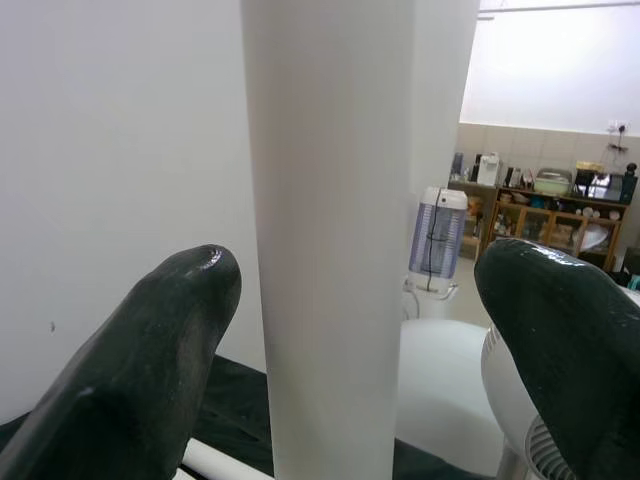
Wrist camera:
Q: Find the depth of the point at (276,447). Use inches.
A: Roughly 4 in
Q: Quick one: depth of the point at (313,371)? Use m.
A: Roughly 0.09 m
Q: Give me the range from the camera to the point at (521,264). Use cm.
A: Roughly 8 cm
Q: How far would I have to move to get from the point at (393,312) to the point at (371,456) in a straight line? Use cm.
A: Roughly 4 cm
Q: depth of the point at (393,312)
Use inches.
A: Roughly 4 in
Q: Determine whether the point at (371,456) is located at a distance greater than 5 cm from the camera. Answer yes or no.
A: Yes
